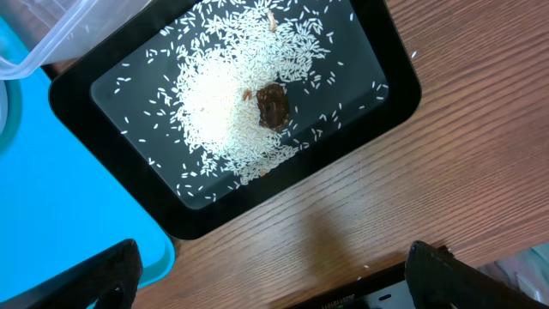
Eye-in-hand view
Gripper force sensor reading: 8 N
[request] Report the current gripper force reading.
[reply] The gripper force sensor reads 8 N.
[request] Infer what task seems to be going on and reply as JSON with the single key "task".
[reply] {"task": "picking or sorting brown pieces out of white grains"}
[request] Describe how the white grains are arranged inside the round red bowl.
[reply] The white grains are not in a round red bowl but in a rectangular black tray, heaped near the middle with some scattered around.
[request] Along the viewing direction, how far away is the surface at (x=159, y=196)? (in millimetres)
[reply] 292
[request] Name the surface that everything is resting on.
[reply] The things are resting on a brown surface with a wood grain pattern.
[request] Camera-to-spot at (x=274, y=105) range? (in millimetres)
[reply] 251
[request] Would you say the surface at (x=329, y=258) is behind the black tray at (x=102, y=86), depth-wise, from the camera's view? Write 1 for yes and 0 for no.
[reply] 1
